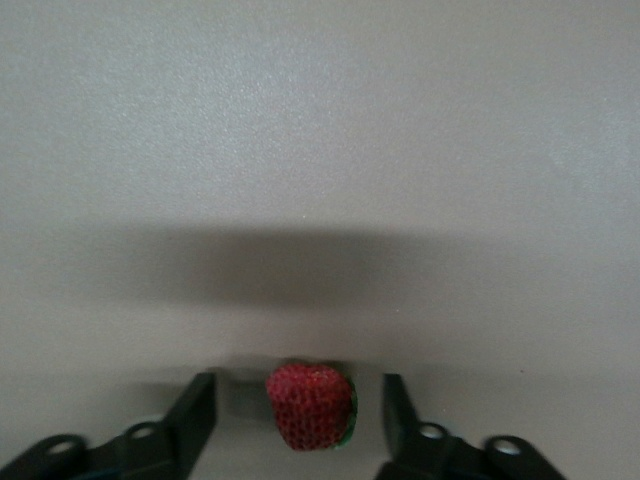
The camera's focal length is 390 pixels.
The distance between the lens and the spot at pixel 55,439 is 102 millimeters.
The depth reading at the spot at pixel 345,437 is 153 millimeters.
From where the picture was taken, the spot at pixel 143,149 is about 140 millimeters away.
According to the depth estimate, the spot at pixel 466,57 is 149 millimeters from the camera.
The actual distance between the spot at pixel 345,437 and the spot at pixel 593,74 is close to 177 millimeters.
